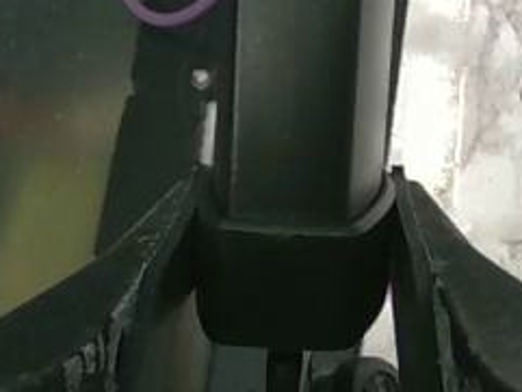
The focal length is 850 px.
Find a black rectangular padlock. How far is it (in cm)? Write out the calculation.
Location: (297, 109)
Edges: (215, 161), (383, 170)
Span in pixels = sqrt((383 - 215)^2 + (170 - 161)^2) = 168 px
Real span ≈ 2.3 cm
Depth = focal length * real span / span in pixels = 850 * 2.3 / 168 = 11.6 cm
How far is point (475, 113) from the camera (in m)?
0.432
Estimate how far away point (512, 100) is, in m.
0.428
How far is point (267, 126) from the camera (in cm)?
10.8
